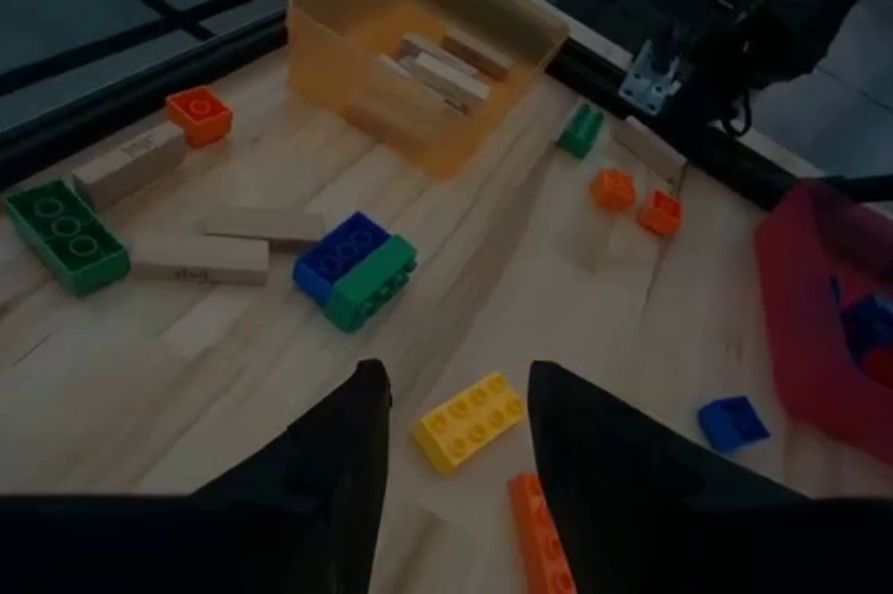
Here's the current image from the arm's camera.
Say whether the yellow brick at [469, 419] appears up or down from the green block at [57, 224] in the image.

down

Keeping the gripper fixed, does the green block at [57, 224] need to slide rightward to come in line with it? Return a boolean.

True

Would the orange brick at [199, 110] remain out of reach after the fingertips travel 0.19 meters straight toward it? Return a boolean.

True

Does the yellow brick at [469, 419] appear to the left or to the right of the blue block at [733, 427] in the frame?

left

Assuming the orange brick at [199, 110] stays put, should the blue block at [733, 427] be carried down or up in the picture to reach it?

up

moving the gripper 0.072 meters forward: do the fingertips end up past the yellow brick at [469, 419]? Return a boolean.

False

